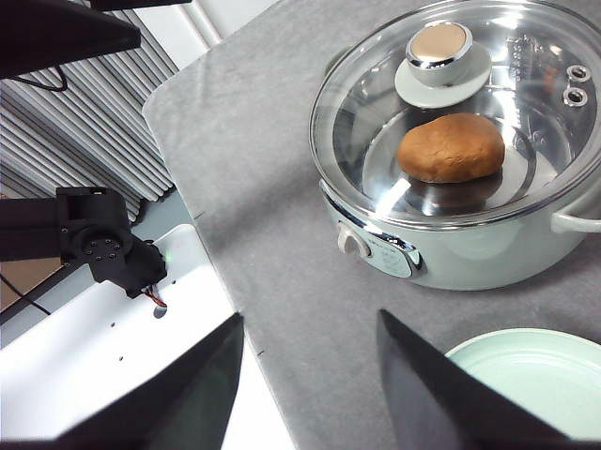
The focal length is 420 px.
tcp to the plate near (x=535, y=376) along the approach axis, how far 6.7 inches
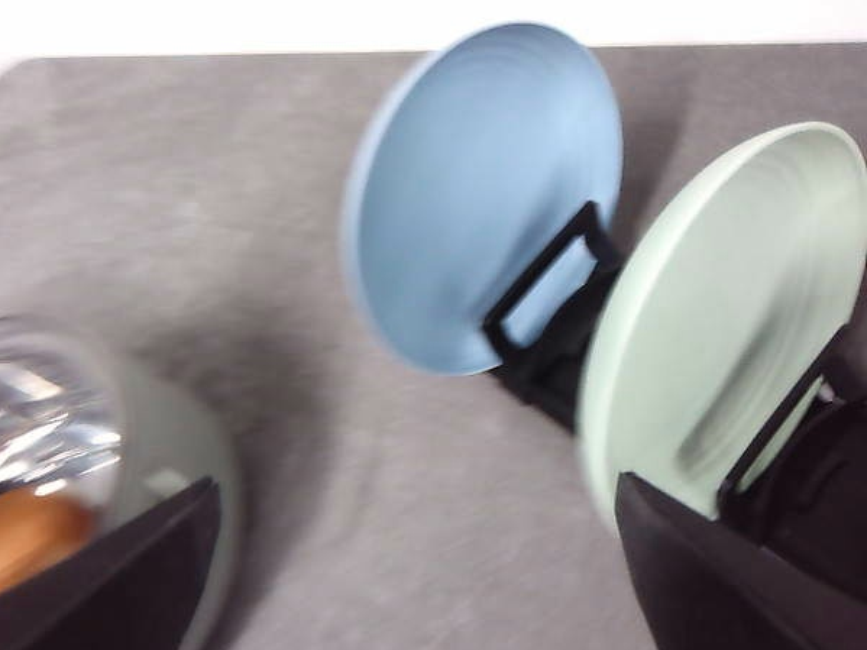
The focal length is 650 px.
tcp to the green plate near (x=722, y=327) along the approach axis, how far 7.9 inches
